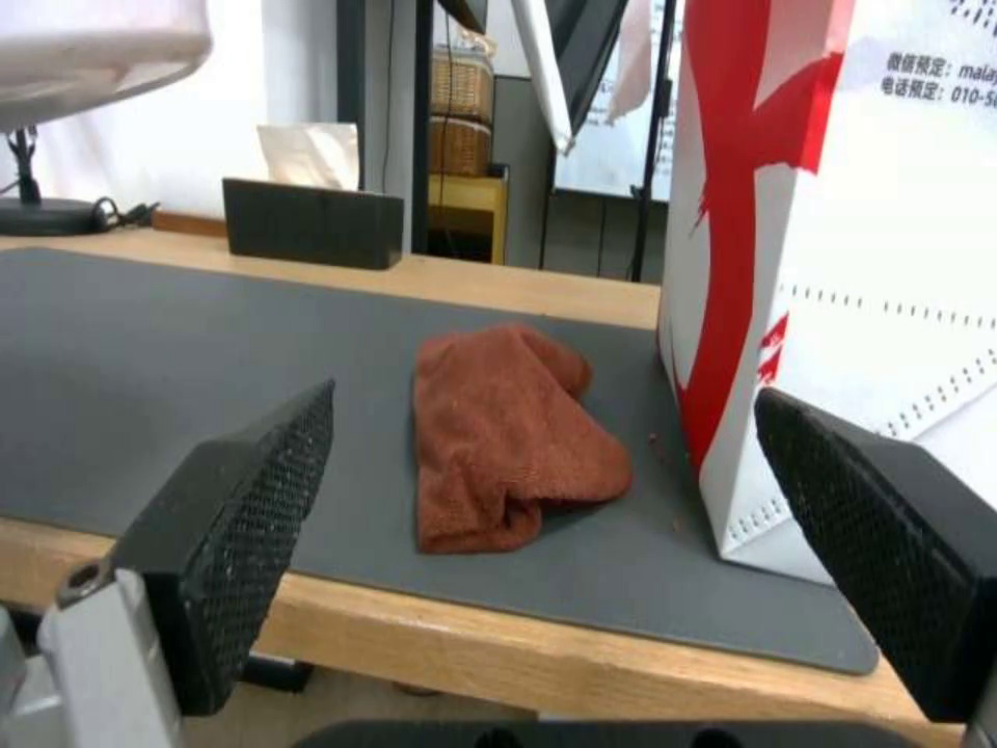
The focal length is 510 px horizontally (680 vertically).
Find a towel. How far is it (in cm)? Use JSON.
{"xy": [510, 445], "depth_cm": 22.9}
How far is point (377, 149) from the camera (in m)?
1.080
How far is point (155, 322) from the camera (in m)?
0.448
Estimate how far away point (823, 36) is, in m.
0.185
